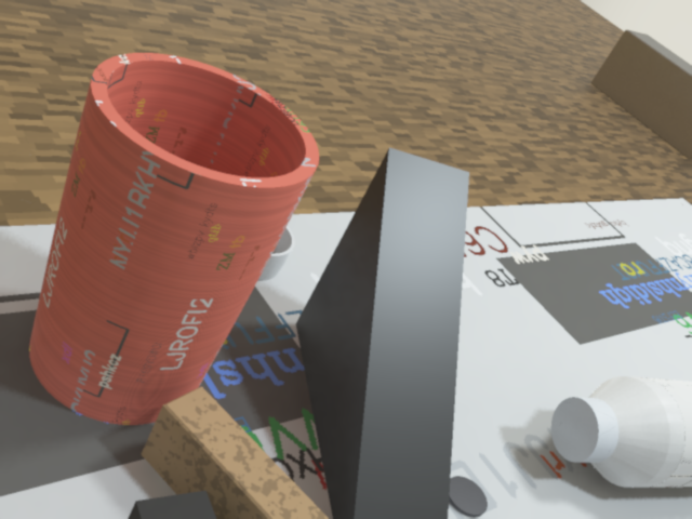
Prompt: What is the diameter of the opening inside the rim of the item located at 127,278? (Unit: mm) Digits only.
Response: 69

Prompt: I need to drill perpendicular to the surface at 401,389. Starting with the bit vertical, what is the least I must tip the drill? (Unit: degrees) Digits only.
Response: 37

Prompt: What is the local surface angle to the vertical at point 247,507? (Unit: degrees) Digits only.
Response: 0

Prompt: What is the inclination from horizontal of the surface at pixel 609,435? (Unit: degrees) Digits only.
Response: 49

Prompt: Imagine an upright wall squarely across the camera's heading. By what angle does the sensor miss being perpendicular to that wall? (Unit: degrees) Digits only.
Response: 59

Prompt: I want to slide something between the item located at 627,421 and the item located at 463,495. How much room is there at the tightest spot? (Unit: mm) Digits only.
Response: 50

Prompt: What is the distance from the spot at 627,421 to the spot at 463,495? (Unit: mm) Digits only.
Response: 88

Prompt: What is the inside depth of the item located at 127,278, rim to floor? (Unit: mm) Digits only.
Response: 113

